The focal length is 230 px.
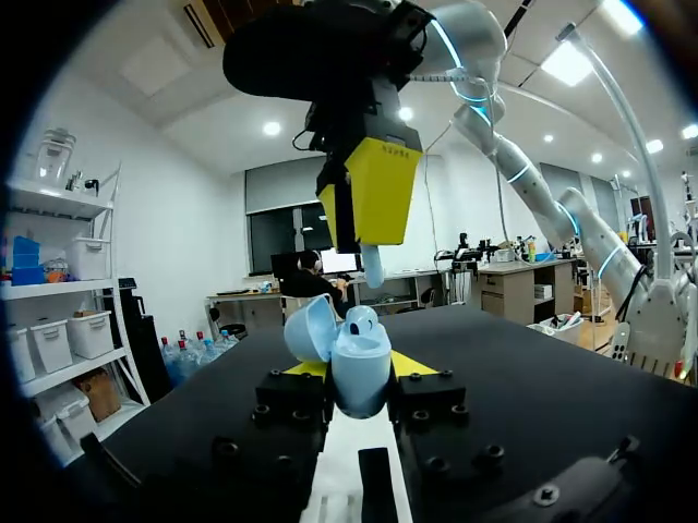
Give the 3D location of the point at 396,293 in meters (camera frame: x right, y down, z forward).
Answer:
(0.430, 0.323, 2.658)

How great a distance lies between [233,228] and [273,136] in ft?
4.618

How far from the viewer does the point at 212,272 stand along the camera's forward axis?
2.408 m

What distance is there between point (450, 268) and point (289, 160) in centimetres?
256.5

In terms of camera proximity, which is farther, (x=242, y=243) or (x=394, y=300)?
(x=242, y=243)

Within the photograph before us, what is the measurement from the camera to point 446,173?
9.224ft

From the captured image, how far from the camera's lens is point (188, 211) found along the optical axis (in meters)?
2.002

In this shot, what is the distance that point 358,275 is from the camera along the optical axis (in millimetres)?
2533

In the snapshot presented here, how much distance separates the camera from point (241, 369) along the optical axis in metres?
0.362

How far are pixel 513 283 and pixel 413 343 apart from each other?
61.09 inches

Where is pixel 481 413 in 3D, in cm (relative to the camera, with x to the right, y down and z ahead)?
(13.1, 15.9, 18.4)

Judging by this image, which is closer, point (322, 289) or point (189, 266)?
point (322, 289)

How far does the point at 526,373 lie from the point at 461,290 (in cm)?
237.2

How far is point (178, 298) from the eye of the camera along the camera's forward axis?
1756 mm

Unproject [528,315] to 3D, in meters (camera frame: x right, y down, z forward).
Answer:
(1.407, 0.412, 1.508)

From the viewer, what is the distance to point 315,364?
0.309 ft

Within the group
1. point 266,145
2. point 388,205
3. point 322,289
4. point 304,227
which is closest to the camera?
point 388,205

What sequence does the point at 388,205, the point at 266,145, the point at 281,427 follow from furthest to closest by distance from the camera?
the point at 266,145 > the point at 388,205 > the point at 281,427

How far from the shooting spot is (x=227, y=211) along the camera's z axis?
2.820 metres

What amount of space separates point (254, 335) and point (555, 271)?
231.1cm

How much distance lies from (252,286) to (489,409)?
10.349ft

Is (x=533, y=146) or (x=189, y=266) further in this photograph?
(x=533, y=146)

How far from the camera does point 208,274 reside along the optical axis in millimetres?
2334
